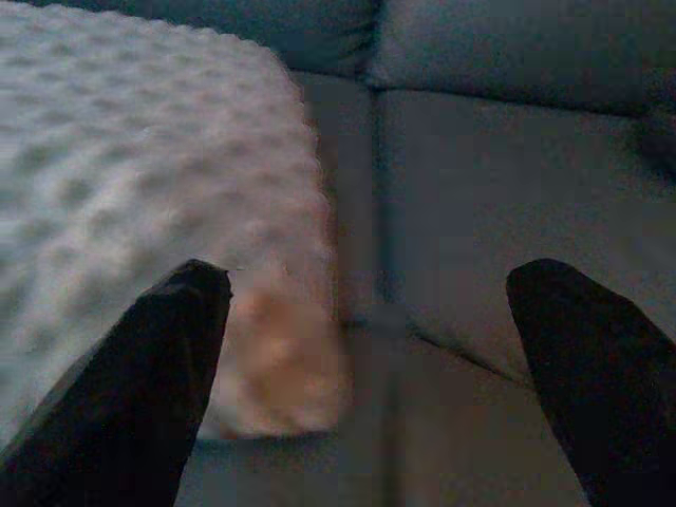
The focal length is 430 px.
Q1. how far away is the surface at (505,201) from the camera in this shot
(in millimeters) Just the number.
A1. 282

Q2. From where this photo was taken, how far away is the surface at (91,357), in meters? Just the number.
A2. 0.062

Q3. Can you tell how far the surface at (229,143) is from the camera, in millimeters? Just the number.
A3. 176

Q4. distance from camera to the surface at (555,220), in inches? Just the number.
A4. 10.9

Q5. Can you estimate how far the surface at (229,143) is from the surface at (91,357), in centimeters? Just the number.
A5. 12.9

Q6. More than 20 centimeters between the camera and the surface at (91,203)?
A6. No.

